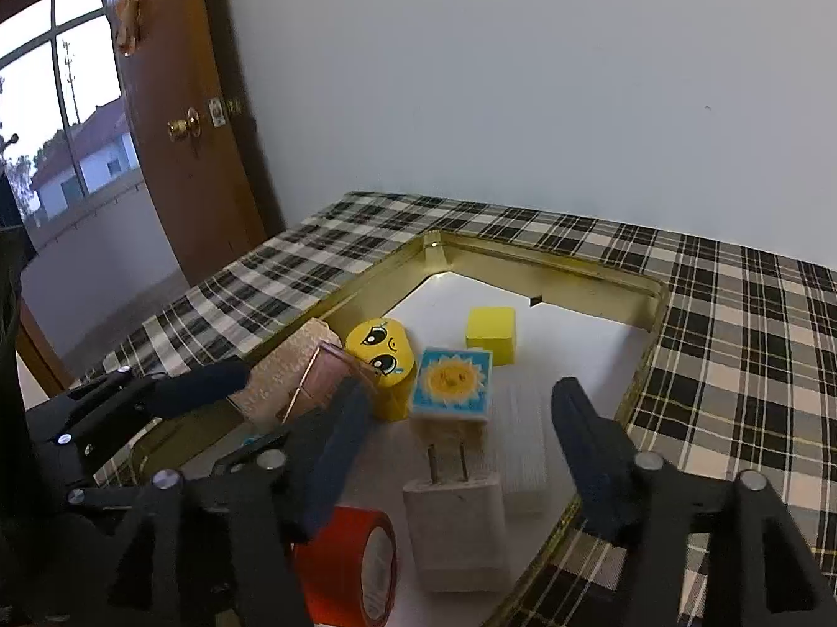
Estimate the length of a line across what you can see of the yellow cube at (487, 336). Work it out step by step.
Real size ≈ 3.0 cm
Opposite edges: (466, 336), (515, 336)
Size in pixels = 515 - 466 = 49 px
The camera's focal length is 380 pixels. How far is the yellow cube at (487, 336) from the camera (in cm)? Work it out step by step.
Distance from the camera = focal length × real size / size in pixels = 380 × 3.0 / 49 = 23.3 cm
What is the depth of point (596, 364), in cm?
22.7
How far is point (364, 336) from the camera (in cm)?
23.1
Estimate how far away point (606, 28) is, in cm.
28.6
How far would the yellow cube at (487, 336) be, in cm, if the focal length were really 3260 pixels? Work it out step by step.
Distance from the camera = focal length × real size / size in pixels = 3260 × 3.0 / 49 = 199.6 cm
